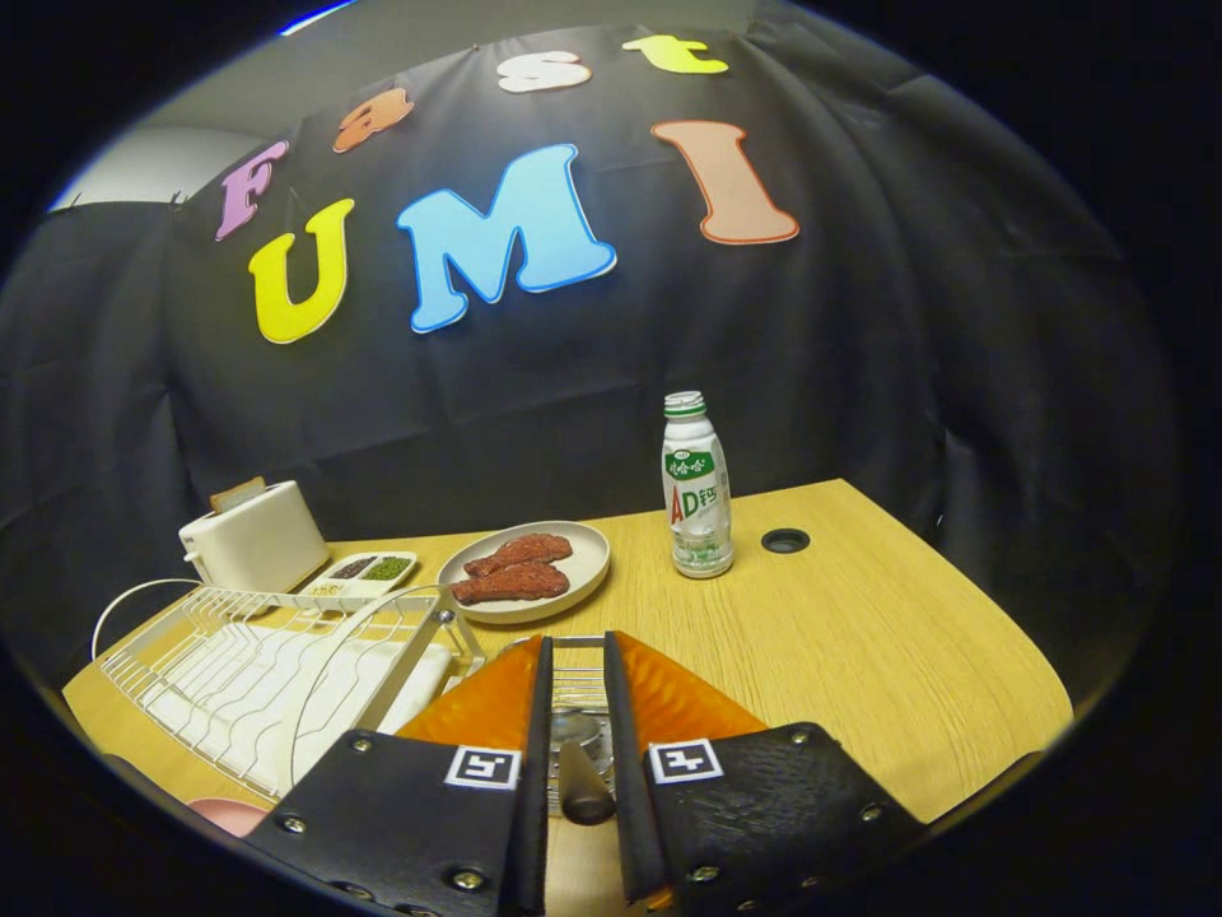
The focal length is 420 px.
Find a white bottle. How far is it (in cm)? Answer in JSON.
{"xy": [694, 460], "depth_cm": 34.7}
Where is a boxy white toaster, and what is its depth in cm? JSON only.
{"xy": [252, 545], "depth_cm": 44.9}
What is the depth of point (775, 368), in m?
0.520
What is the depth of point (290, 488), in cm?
55.3
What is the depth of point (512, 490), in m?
0.643
